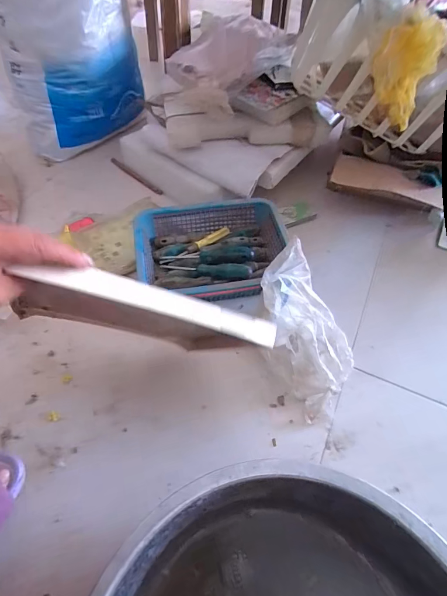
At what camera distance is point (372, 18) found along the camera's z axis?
592mm

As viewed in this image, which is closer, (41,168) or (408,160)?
(408,160)

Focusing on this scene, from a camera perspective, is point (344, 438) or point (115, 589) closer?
point (115, 589)

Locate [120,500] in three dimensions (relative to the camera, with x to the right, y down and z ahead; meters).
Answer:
(-0.143, 0.280, 0.451)

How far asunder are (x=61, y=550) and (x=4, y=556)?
0.07 m

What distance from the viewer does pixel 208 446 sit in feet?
1.62

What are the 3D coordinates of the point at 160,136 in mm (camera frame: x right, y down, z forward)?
(-138, -353, 759)

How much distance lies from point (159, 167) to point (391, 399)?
0.69 m

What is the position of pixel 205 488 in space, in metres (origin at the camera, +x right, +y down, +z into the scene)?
(-0.018, 0.194, 0.336)

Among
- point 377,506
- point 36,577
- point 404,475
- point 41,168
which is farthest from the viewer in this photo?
point 41,168

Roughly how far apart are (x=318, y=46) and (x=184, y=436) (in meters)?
0.76

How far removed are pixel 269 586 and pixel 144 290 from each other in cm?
38.2

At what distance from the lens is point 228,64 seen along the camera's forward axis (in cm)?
83.2

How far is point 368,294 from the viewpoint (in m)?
0.71

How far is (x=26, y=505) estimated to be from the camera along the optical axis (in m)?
0.43

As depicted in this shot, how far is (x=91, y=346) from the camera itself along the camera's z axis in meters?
0.57

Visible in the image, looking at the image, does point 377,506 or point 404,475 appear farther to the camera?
point 404,475

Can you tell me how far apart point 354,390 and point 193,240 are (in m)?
0.41

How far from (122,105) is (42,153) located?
0.23m

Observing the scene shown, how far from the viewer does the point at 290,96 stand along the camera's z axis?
747 millimetres

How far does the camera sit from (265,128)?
752mm

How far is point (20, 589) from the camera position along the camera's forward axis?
1.262 ft

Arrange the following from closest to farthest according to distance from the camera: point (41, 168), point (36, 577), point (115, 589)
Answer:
point (115, 589), point (36, 577), point (41, 168)
